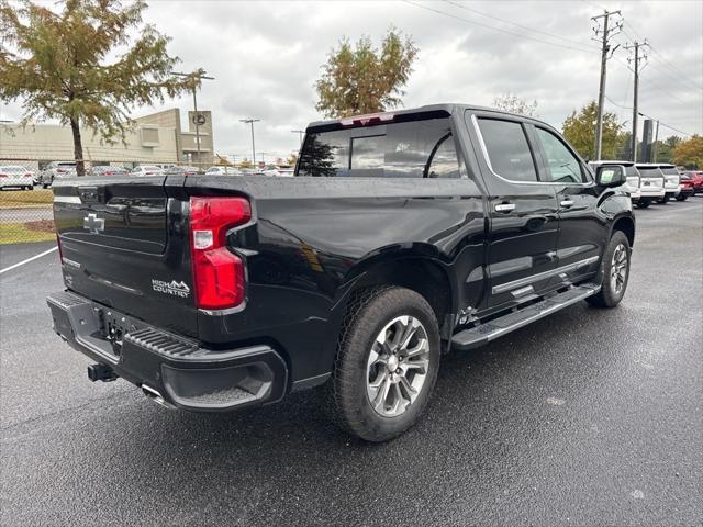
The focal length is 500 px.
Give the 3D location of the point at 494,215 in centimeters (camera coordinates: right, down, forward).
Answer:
(97, -32, 337)

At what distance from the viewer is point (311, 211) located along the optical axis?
234 cm

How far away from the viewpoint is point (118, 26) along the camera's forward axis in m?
11.3

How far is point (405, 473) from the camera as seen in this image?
8.38ft

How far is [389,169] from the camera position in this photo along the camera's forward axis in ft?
12.0

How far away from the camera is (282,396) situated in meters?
2.33

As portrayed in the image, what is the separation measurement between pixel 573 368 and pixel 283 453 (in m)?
2.39

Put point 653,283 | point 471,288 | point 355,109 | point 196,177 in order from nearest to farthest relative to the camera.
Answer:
point 196,177, point 471,288, point 653,283, point 355,109

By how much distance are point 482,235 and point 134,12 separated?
1147 centimetres

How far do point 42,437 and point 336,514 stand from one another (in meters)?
1.88

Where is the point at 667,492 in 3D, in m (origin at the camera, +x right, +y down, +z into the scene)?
(1.51, 1.09, 2.37)

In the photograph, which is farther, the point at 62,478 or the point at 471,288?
the point at 471,288

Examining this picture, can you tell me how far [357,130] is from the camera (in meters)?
3.87

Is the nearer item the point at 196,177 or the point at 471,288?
the point at 196,177

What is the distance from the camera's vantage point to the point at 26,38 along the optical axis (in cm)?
1016

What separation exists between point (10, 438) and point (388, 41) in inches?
750

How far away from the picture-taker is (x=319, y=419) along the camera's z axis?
3121 millimetres

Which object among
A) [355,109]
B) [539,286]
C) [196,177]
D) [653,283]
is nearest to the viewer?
[196,177]

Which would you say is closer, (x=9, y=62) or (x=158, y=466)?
(x=158, y=466)

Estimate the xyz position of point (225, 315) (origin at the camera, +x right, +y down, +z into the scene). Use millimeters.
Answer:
(-534, 221, 2107)

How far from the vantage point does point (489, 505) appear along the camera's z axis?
91.0 inches

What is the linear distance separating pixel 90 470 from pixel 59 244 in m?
1.49

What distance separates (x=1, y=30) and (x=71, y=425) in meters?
11.1
